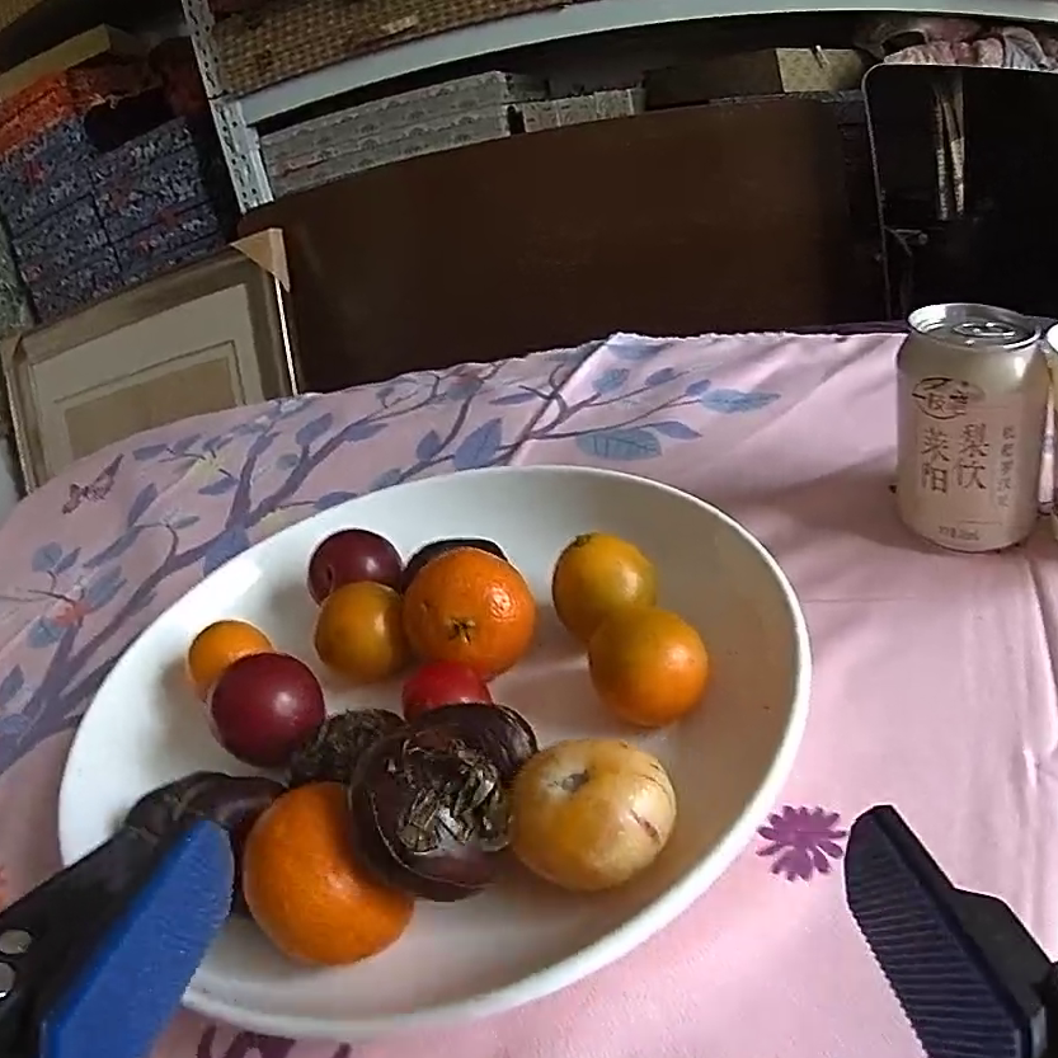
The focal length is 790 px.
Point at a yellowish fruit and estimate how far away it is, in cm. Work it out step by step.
Position in the image: (595, 814)
Opposite edges: (511, 816), (677, 816)
Span in pixels = 677 − 511 = 166 px
Actual span ≈ 4.0 cm
Distance = focal length × actual span ÷ span in pixels = 790 × 4.0 ÷ 166 = 19.0 cm
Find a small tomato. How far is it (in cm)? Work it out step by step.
Position in the image: (445, 683)
Opposite edges: (402, 692), (485, 678)
Span in pixels = √((485 − 402)² + (692 − 678)²) = 84 px
Actual span ≈ 2.6 cm
Distance = focal length × actual span ÷ span in pixels = 790 × 2.6 ÷ 84 = 24.5 cm
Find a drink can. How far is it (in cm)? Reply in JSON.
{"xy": [969, 427], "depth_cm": 25.3}
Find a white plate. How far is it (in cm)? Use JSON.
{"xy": [741, 548], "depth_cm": 26.2}
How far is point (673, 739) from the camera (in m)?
0.231
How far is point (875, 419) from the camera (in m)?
0.381
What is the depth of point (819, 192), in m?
0.890
